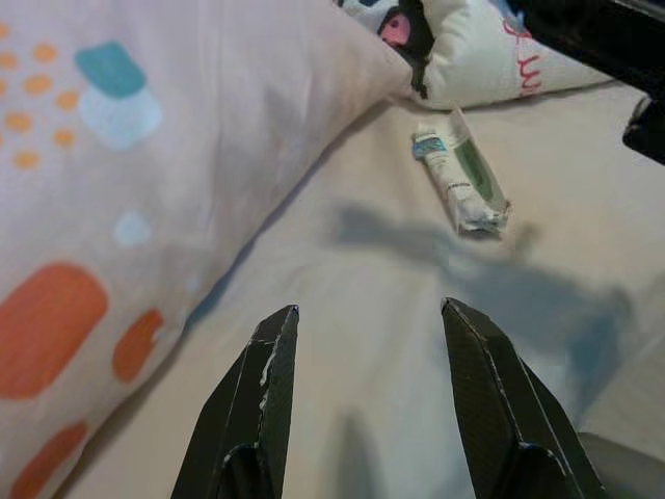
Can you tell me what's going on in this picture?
A black two-fingered gripper hovers over a pale sheet, with patterned pillows and a crumpled tube-like item lying nearby.

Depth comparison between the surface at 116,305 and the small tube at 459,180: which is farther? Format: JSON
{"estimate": "small tube at 459,180"}

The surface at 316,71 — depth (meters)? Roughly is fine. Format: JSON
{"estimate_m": 0.25}

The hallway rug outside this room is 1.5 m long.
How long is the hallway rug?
1.5 m

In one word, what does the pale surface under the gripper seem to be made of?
Fabric

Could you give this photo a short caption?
Gripper above a bed

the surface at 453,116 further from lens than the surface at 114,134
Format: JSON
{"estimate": true}

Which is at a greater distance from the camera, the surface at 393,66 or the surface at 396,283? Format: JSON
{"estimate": "surface at 393,66"}

